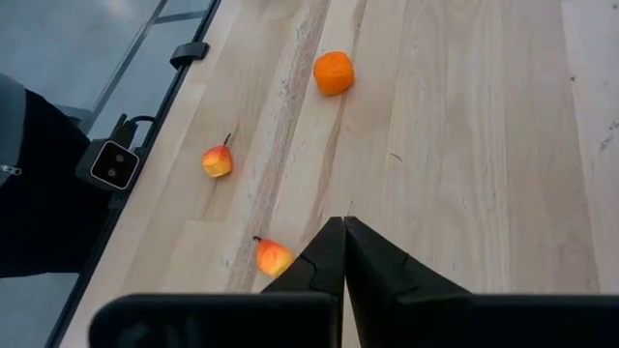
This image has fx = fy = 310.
Q: Tell me the distance between the camera and the spot at pixel <575, 54>. A rough figure will do.
A: 10 inches
Q: Find which of the spot at pixel <483, 72> and the spot at pixel <505, 307> lies farther from the camera.
A: the spot at pixel <483, 72>
Q: Is the spot at pixel <44, 72> more in the foreground than the spot at pixel <283, 104>? True or false?
A: false
Q: Estimate the camera's range to the spot at pixel <132, 247>. A rough figure will do.
A: 12 inches
Q: How far back from the lens is the spot at pixel <223, 168>? A rough figure will do.
A: 12 inches
Q: Estimate the distance that separates the spot at pixel <44, 72> and the spot at pixel <132, 247>. A rough figure will do.
A: 116 inches
